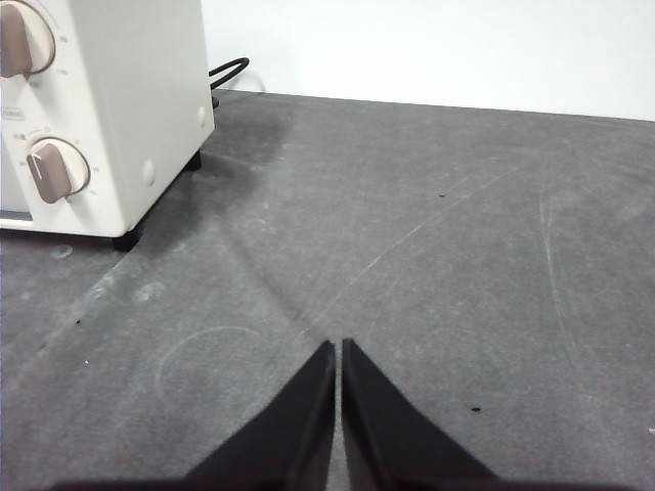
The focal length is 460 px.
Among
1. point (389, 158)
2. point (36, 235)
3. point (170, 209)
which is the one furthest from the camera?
point (389, 158)

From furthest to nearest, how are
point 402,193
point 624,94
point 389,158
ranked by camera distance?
point 624,94
point 389,158
point 402,193

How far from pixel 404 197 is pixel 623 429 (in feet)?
0.843

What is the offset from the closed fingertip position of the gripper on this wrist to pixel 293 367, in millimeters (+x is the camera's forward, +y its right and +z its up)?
(141, -25, -41)

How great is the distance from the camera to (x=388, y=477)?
6.6 cm

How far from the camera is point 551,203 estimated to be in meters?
0.445

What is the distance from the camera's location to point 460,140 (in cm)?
56.8

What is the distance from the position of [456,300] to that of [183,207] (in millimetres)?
244

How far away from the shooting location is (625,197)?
46.1cm

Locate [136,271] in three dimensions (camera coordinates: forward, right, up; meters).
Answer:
(0.328, -0.141, -0.019)

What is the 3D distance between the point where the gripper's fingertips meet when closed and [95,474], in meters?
0.156

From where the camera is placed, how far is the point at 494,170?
1.642 feet

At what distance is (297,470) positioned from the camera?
0.071 metres

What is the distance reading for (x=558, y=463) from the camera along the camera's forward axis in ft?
0.735

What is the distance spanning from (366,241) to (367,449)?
0.296 m

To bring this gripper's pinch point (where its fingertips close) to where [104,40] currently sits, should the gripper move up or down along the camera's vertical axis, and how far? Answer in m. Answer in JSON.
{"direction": "up", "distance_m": 0.147}

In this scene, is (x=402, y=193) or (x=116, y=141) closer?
(x=116, y=141)

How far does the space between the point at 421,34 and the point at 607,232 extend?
1.211ft

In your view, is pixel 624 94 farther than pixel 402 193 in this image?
Yes

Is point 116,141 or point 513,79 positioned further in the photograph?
point 513,79

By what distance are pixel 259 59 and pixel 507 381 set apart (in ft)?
1.849

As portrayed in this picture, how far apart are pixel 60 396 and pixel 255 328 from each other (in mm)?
107

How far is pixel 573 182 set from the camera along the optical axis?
0.485 m

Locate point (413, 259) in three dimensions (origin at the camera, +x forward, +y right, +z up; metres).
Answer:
(0.358, 0.061, -0.012)

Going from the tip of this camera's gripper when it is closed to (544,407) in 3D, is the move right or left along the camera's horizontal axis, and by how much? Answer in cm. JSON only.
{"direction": "right", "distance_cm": 11.2}

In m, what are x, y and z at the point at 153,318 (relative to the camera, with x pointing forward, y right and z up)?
(0.290, -0.114, -0.047)

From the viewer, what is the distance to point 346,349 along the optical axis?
11.5cm
